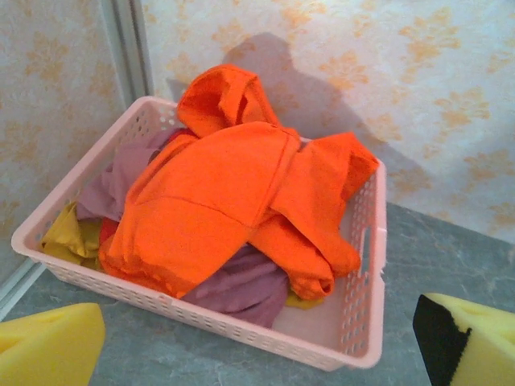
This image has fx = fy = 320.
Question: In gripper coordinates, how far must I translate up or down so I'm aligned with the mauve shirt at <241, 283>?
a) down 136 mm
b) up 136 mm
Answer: a

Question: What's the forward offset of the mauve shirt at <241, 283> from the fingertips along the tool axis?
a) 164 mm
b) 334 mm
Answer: a

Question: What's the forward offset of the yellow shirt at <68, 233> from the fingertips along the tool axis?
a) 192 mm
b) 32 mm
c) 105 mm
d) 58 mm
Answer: a

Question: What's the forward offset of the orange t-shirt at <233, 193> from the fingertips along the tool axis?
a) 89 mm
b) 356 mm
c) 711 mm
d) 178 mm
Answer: d

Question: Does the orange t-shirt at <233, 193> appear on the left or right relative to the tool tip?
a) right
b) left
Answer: b

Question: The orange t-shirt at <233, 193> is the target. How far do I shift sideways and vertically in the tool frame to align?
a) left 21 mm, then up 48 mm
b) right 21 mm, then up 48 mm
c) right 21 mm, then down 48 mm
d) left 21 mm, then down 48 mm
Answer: d

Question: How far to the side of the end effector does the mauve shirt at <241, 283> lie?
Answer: left 15 mm

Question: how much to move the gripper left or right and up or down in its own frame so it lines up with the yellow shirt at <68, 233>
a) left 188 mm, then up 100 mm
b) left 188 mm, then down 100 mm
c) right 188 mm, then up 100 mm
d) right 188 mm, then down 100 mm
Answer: b

